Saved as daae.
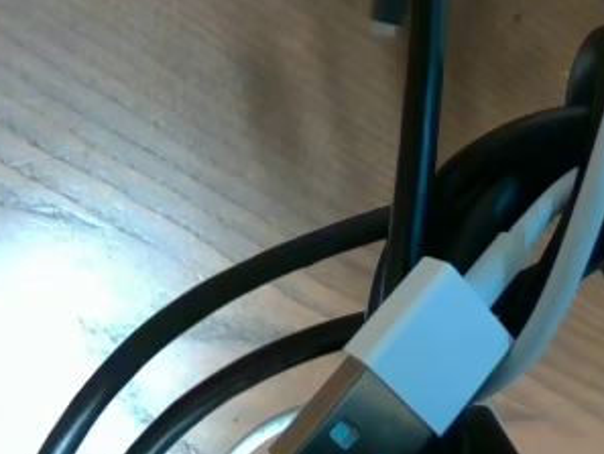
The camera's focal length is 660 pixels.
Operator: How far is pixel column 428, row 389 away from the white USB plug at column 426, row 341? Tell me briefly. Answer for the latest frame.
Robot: Looks like 0.6 cm.
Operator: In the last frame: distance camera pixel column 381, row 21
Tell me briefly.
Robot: Depth: 22.5 cm.
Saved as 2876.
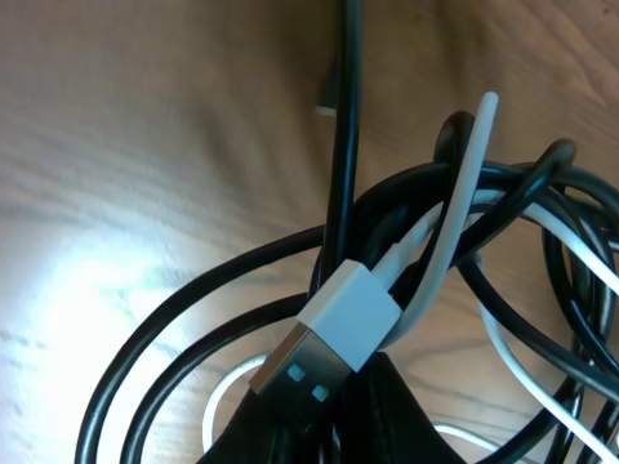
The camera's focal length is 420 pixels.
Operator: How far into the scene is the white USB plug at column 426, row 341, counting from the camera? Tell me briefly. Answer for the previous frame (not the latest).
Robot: 7.8 cm from the camera.
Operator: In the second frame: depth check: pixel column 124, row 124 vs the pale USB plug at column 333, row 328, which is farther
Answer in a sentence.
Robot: The more distant is pixel column 124, row 124.
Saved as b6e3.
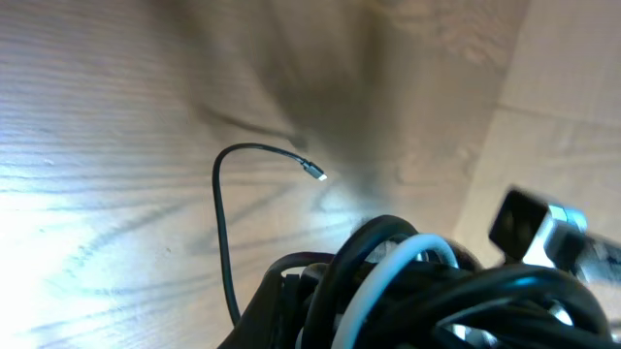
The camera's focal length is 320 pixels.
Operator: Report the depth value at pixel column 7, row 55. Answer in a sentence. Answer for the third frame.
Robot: Its depth is about 15.3 cm.
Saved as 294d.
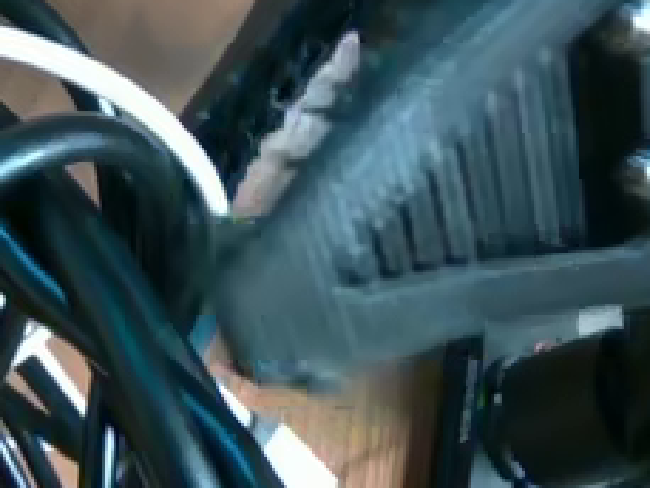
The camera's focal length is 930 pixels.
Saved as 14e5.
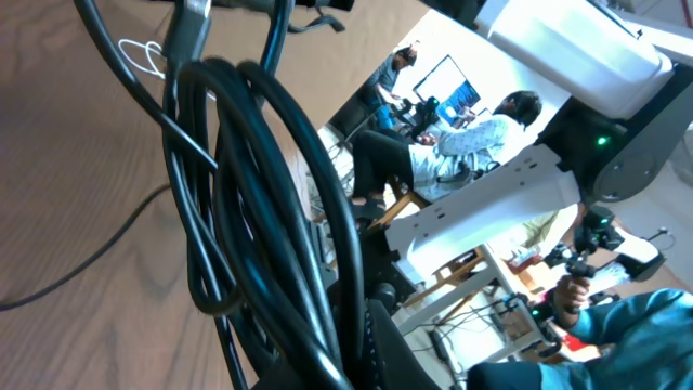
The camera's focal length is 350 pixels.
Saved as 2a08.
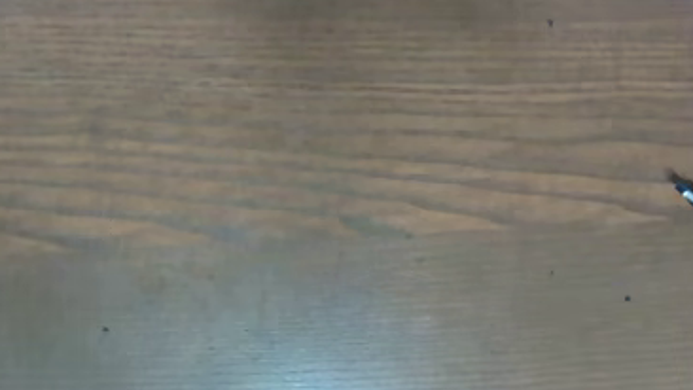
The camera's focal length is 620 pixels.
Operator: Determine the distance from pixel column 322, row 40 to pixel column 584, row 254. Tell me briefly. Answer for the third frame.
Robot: 24.8 cm
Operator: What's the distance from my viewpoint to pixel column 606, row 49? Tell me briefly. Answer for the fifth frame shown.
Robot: About 26.3 cm.
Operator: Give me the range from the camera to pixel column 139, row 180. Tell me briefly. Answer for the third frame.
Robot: About 21.7 cm.
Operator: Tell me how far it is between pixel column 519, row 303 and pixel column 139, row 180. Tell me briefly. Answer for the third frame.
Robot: Somewhere around 22.4 cm.
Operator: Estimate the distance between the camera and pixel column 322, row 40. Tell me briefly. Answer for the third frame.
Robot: Depth: 28.9 cm.
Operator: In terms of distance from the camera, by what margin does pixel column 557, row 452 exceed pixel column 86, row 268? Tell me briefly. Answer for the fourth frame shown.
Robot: 29.1 cm behind.
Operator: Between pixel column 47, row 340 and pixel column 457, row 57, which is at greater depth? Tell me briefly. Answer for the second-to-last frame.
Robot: Pixel column 457, row 57.
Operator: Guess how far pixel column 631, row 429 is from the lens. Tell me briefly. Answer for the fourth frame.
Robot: Looks like 34.9 cm.
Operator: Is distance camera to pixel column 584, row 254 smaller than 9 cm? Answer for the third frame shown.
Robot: No.
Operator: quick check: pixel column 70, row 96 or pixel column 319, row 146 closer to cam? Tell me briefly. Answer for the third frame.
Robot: Looks like pixel column 70, row 96.
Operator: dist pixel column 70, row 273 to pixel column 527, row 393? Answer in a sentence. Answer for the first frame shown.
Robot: The distance is about 18.8 cm.
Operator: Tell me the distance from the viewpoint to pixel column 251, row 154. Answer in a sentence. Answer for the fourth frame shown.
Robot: It's about 12.4 cm away.
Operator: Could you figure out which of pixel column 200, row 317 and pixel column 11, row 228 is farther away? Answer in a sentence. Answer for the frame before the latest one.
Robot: Pixel column 200, row 317 is farther.
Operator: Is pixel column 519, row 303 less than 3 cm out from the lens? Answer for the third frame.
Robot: No.
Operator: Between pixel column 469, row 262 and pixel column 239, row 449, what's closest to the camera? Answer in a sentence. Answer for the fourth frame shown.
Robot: It's pixel column 239, row 449.
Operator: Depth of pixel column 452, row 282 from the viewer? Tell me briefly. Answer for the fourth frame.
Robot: 11.4 cm from the camera.
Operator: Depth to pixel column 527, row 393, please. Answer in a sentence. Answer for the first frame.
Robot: It's about 27.7 cm away.
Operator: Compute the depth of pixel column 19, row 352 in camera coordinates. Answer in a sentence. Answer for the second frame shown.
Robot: Pixel column 19, row 352 sits about 22.3 cm away.
